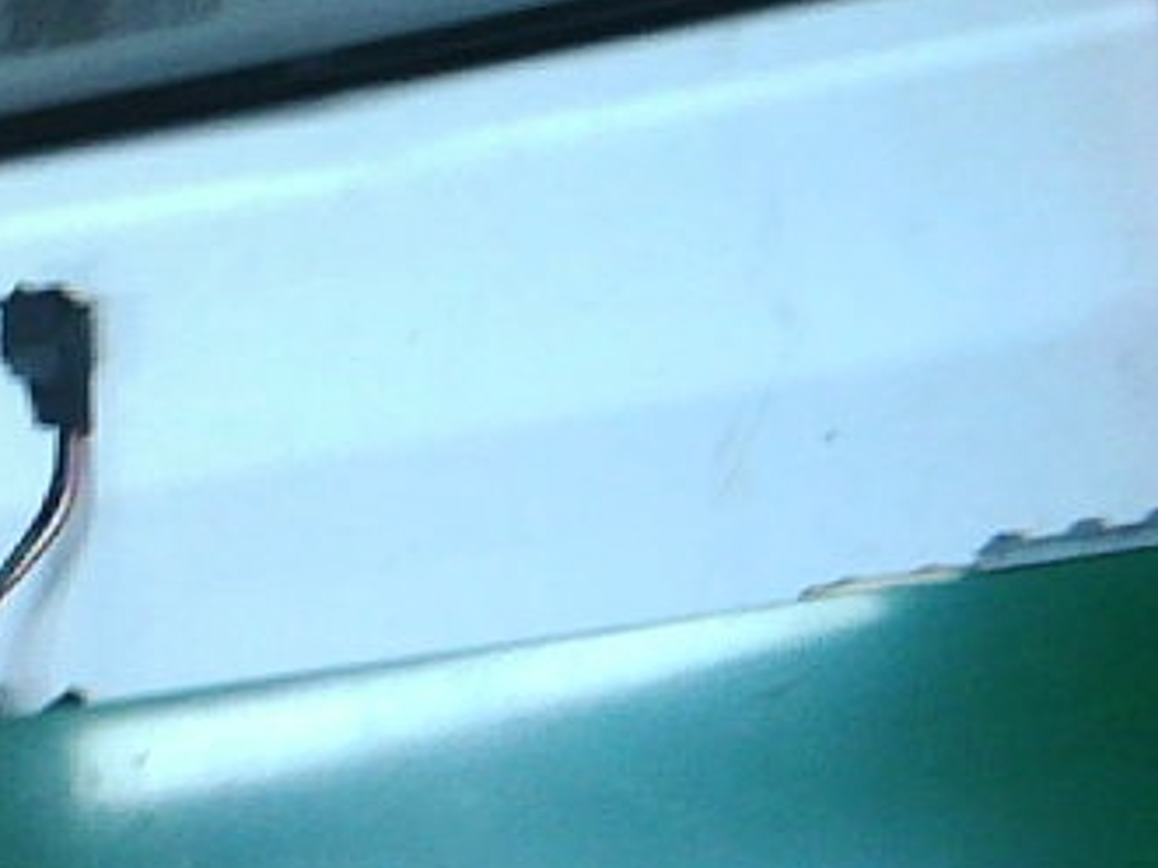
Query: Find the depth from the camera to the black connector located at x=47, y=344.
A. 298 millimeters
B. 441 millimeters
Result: B
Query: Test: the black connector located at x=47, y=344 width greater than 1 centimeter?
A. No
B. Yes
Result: B
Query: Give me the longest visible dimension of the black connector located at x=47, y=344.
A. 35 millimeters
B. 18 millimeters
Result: A
